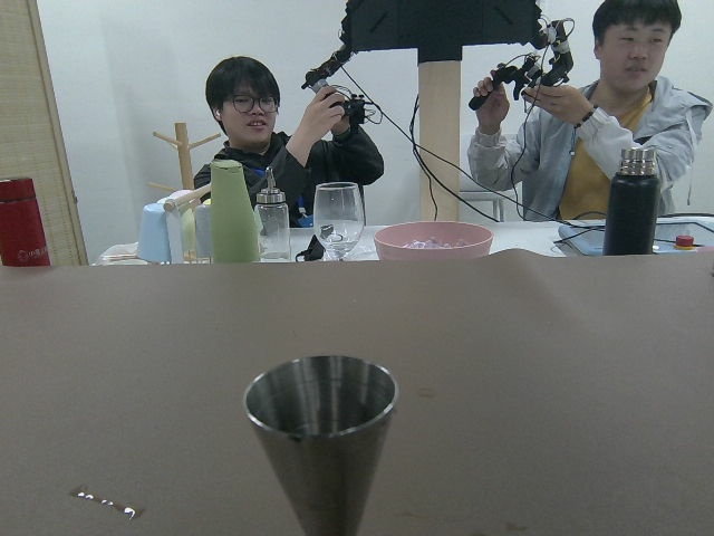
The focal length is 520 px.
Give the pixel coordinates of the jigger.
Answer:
(321, 437)

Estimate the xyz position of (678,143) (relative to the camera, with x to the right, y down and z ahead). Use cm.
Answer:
(80.9, -32.1, 130.2)

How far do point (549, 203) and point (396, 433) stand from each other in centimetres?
140.0

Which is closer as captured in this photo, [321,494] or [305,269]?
[321,494]

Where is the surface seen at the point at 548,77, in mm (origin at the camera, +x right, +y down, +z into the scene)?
(474, -480, 1288)

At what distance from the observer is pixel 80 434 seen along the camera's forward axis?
1.134 feet

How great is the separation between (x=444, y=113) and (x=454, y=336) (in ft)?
2.822

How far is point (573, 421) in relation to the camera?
0.336m

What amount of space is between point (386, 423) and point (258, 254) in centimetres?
67.8

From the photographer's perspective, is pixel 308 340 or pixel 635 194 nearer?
pixel 308 340

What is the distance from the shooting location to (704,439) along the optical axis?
0.311 m

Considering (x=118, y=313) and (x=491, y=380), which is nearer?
(x=491, y=380)

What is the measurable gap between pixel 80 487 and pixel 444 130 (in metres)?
1.088

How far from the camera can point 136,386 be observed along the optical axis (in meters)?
0.405

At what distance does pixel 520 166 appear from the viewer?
1.610m

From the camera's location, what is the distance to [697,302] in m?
0.514

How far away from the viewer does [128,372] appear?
42.8 centimetres

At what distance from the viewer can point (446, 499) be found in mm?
274
